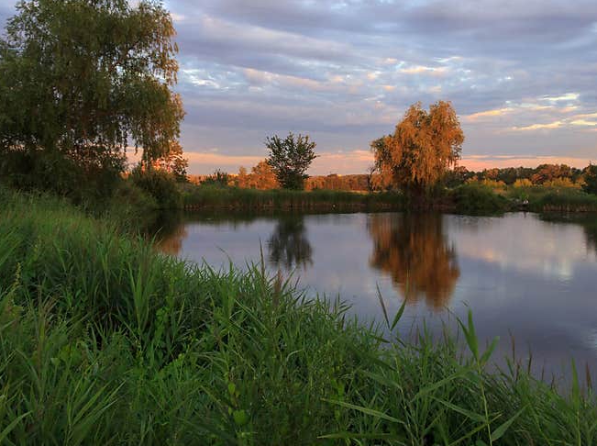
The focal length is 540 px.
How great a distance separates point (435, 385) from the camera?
2677 millimetres

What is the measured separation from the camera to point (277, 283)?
9.68 ft

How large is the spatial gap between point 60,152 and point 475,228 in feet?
61.4

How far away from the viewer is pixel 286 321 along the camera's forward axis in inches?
162

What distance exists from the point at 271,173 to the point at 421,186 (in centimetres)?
1986

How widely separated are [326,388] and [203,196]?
38445 millimetres

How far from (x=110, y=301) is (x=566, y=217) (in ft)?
116

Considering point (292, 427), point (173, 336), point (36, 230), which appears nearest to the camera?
point (292, 427)

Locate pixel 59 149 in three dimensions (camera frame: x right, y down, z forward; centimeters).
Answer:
(-859, -265, 2019)

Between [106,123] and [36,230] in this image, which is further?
[106,123]

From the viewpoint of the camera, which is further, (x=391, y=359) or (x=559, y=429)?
(x=391, y=359)

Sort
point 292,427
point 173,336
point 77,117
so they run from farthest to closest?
1. point 77,117
2. point 173,336
3. point 292,427

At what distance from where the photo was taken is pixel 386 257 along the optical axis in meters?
16.6

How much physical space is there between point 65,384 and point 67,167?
1886 centimetres

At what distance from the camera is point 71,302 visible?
5.36 m

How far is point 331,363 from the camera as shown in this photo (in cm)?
253

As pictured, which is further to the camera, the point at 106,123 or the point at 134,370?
the point at 106,123

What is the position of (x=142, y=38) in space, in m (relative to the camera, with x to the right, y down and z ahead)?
(-5.84, -6.96, 21.02)

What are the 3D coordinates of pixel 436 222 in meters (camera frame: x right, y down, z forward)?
(7.88, -0.03, 30.26)

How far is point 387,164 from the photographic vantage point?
40.4 metres

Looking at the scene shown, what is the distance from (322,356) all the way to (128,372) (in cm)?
145

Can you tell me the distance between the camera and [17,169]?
20.7 meters

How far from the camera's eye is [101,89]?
63.8 ft
